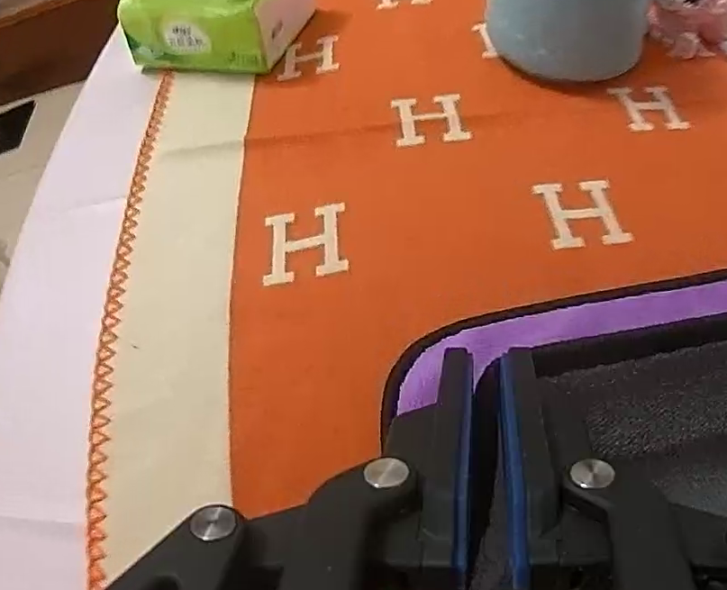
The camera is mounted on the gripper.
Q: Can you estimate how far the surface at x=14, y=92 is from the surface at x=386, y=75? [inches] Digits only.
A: 81.5
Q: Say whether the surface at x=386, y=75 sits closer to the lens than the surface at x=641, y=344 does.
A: no
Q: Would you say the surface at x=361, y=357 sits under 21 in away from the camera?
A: yes
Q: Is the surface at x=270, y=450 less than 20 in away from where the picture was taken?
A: yes
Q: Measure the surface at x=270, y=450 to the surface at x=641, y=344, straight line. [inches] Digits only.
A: 6.4
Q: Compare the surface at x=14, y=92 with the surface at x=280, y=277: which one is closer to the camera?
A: surface at x=280, y=277
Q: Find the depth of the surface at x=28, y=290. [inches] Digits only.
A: 12.0
